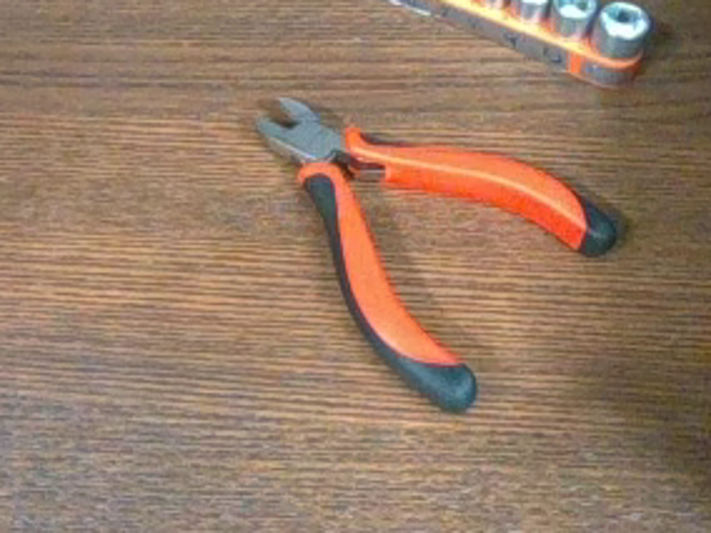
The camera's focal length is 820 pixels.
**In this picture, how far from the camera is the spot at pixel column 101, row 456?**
Roughly 0.205 metres.

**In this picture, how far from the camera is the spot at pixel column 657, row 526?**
Roughly 0.194 metres.

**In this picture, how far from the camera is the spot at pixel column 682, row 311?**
Roughly 0.220 metres.

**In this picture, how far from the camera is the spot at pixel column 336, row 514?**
Roughly 0.197 metres.

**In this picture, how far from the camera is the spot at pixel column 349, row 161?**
Roughly 0.237 metres.

